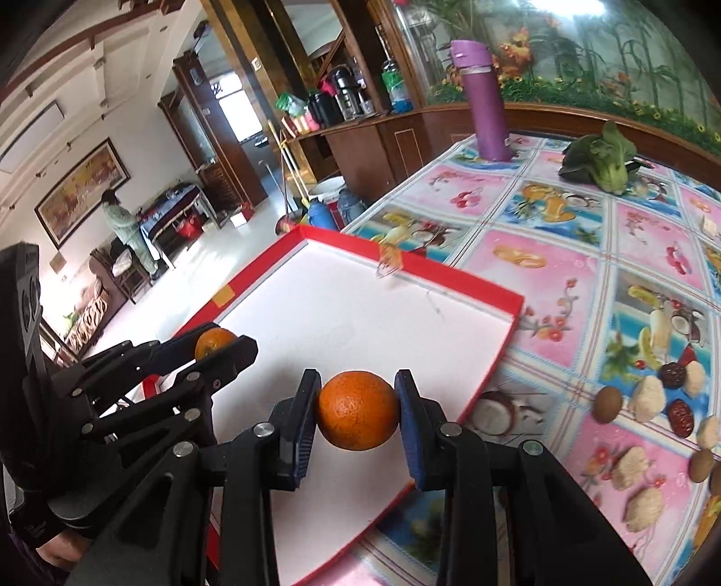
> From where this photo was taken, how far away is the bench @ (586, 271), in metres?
0.182 m
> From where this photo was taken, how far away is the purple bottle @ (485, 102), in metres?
0.318 m
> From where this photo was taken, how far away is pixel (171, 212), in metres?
2.725 m
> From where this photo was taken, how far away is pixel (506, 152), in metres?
0.367 m
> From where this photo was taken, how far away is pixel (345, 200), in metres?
1.564 m
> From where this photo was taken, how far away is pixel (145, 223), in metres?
2.594 m
